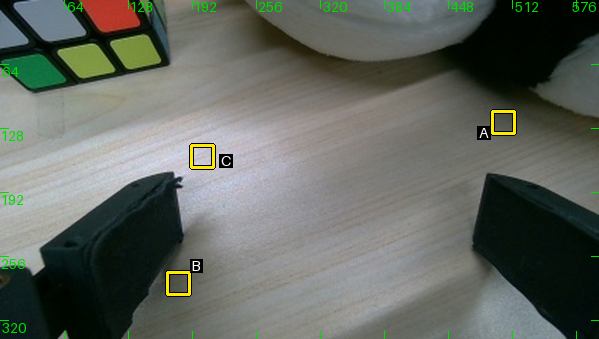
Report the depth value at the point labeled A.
I'd estimate 117 mm.

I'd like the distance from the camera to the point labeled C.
It's roughly 111 mm from the lens.

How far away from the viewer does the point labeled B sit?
I'd say 94 mm.

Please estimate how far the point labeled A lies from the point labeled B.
Somewhere around 129 mm.

